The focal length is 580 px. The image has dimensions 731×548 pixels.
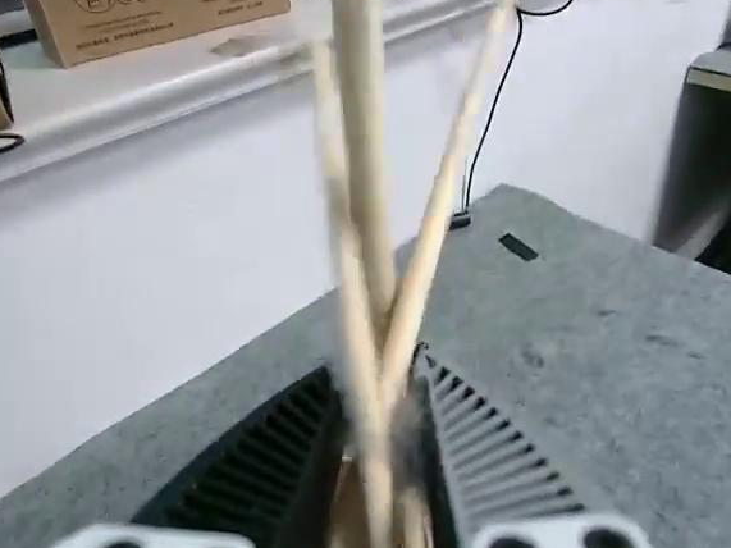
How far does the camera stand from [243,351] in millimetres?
552

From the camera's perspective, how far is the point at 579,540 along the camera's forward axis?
0.245 feet

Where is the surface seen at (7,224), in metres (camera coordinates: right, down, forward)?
(-0.230, -0.032, 0.381)

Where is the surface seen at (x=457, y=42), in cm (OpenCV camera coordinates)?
(9.3, -23.3, 58.3)

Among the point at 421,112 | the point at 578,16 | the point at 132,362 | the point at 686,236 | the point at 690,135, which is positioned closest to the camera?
the point at 132,362

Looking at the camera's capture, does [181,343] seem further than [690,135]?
No

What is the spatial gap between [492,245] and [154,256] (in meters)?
0.360

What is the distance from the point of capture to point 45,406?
45.1cm

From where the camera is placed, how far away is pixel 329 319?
576 millimetres

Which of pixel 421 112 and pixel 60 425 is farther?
pixel 421 112

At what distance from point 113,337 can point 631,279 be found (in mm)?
484

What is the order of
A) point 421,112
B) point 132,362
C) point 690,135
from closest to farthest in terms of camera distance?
point 132,362 < point 421,112 < point 690,135

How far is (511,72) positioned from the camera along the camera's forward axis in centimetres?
66.1

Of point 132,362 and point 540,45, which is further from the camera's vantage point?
point 540,45

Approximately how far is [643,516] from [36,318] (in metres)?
0.445

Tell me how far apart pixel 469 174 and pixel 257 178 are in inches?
11.55

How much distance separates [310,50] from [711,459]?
43.0 centimetres

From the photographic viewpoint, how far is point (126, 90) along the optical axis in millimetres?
377

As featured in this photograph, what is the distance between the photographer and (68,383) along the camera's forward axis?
1.497 feet

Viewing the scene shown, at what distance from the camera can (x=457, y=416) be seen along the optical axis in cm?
10.2

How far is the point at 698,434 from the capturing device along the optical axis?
435 millimetres

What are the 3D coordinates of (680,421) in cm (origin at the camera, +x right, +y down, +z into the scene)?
(24.6, 11.5, 44.6)

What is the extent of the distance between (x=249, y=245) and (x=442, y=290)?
0.667ft
